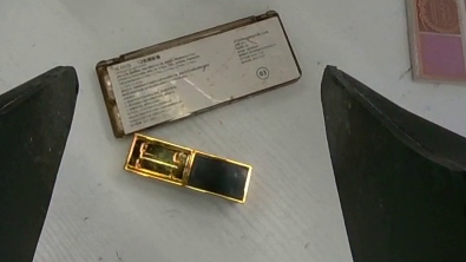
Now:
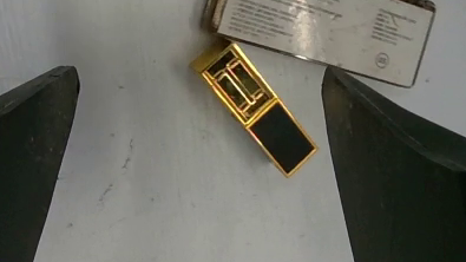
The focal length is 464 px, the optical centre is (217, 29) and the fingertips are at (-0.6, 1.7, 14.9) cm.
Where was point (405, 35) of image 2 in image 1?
[267, 45]
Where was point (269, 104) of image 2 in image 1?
[190, 158]
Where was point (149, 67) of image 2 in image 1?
[98, 190]
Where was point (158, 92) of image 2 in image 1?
[115, 204]
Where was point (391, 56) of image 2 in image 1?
[267, 65]
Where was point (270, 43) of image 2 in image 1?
[169, 116]
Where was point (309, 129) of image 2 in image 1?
[235, 155]
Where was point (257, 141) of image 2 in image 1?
[200, 190]
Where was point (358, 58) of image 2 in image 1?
[242, 83]
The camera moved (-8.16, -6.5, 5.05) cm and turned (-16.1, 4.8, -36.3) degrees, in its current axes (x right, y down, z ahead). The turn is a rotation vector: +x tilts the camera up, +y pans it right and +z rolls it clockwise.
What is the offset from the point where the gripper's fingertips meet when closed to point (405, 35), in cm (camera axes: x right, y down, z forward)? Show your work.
Match in image 1: (267, 45)
Lens distortion: small
Without the rotation = (267, 45) rotated by (16.1, -4.8, 36.3) degrees = (252, -63)
Parallax in x = 252 - 405 = -153 px
Pixels from centre = 252 - 217 = 35 px
Depth = (focal length × move right - pixels from centre × move ahead) / parallax = (464 × (-8.16) - 35 × 5.05) / (-153) = (-3786.24 - 176.75) / (-153) = -3962.99 / (-153) = 25.9 cm
Right of the camera = (x - centre x) × depth / focal length = (405 - 217) × 25.9 / 464 = 10.5 cm
Down from the camera = (y - centre y) × depth / focal length = (35 - 29) × 25.9 / 464 = 0.3 cm
Offset = (right, down, depth) - fingertips = (10.5, 0.3, 25.9) - (-0.6, 1.7, 14.9) = (11.1, -1.4, 11.0) cm
Between the fingers? no
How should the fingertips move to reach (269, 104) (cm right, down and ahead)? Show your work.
Match in image 1: (190, 158)
Lens distortion: small
Without the rotation = (190, 158) rotated by (16.1, -4.8, 36.3) degrees = (124, -18)
Parallax in x = 124 - 269 = -145 px
Pixels from centre = 124 - 217 = -93 px
Depth = (focal length × move right - pixels from centre × move ahead) / parallax = (464 × (-8.16) - (-93) × 5.05) / (-145) = (-3786.24 - (-469.65)) / (-145) = -3316.59 / (-145) = 22.9 cm
Right of the camera = (x - centre x) × depth / focal length = (269 - 217) × 22.9 / 464 = 2.6 cm
Down from the camera = (y - centre y) × depth / focal length = (104 - 29) × 22.9 / 464 = 3.7 cm
Offset = (right, down, depth) - fingertips = (2.6, 3.7, 22.9) - (-0.6, 1.7, 14.9) = (3.2, 2.0, 8.0) cm
Between the fingers? no
